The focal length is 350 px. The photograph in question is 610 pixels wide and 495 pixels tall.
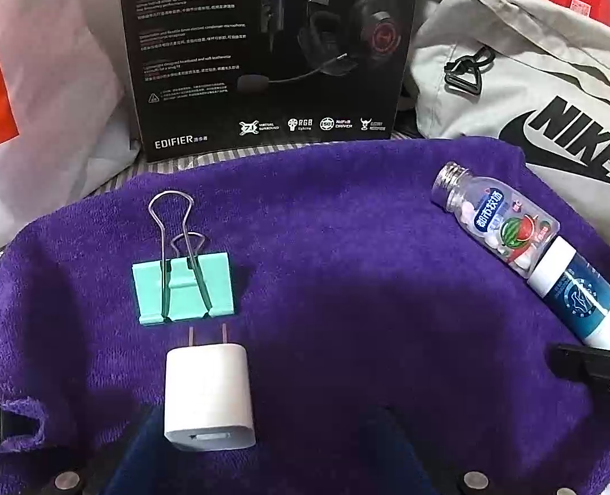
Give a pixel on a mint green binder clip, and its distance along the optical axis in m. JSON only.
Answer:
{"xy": [183, 286], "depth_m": 0.136}

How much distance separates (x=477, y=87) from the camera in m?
0.246

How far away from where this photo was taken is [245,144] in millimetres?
264

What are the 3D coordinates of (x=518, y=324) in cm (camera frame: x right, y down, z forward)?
(11.2, 3.4, 15.4)

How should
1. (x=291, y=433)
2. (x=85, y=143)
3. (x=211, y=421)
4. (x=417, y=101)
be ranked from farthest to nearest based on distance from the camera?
(x=417, y=101) > (x=85, y=143) > (x=291, y=433) > (x=211, y=421)

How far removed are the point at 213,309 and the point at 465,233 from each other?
15.8cm

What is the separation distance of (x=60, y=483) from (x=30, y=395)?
40 millimetres

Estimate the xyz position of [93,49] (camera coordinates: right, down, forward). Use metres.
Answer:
(-0.123, -0.133, 0.162)

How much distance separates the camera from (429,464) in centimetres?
7.1

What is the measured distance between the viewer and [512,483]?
0.095 m

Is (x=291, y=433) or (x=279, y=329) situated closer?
(x=291, y=433)

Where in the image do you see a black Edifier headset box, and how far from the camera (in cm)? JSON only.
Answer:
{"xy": [270, 35], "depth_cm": 21.0}

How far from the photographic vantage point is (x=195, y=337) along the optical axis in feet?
0.438

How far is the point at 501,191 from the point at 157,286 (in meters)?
0.191

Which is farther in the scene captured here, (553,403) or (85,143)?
(85,143)

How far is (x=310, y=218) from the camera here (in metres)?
0.194

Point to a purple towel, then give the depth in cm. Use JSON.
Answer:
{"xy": [333, 265], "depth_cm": 17.0}

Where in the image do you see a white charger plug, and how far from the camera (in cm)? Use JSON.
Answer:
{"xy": [209, 395], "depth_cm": 9.2}

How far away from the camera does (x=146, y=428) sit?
8.2 cm

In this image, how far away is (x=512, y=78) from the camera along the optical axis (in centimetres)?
23.6

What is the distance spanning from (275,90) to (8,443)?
258mm

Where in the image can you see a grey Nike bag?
[560,114]

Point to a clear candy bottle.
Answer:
(495, 217)
